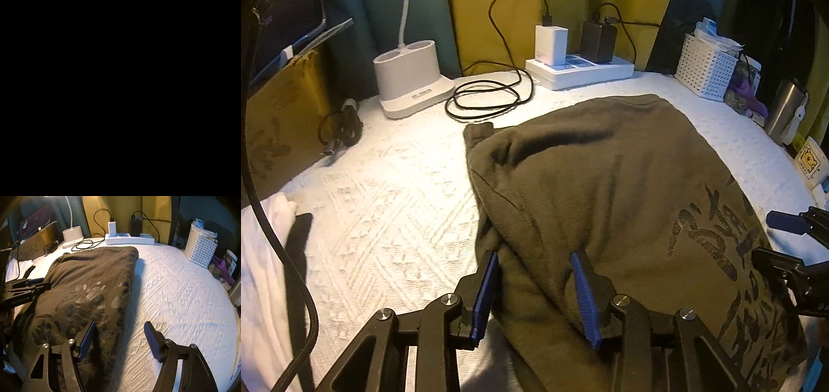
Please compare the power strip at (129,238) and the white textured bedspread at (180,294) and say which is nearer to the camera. The closer one is the white textured bedspread.
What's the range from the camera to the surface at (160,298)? Its depth is about 16.1 cm.
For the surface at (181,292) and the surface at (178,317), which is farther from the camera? My answer is the surface at (181,292).
